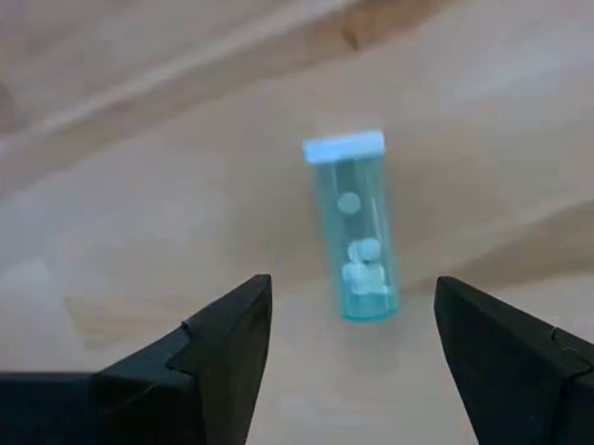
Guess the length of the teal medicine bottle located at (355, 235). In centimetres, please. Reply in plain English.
Around 7cm long.
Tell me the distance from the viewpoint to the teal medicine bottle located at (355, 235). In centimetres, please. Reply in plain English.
The teal medicine bottle located at (355, 235) sits about 15cm away.
